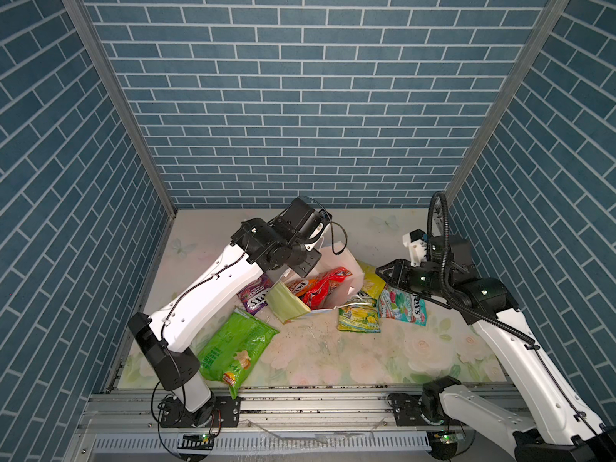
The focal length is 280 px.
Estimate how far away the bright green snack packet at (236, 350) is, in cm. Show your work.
True size ~ 17.3 cm
Endpoints: (212, 333), (259, 367)
Size in the image = sqrt((259 - 212)**2 + (367 - 333)**2) = 58 px
Depth = focal length * true size / size in the image = 280 * 17.3 / 58 = 83.5 cm
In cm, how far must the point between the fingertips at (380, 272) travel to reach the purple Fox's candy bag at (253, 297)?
43.2
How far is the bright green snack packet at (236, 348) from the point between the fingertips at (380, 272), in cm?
46.6
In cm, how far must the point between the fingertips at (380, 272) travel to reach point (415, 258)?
10.5
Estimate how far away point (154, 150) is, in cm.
104.8
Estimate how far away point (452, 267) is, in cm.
52.1
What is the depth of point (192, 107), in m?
0.920
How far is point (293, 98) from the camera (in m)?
0.899
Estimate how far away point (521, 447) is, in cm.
43.4
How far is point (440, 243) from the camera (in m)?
0.541
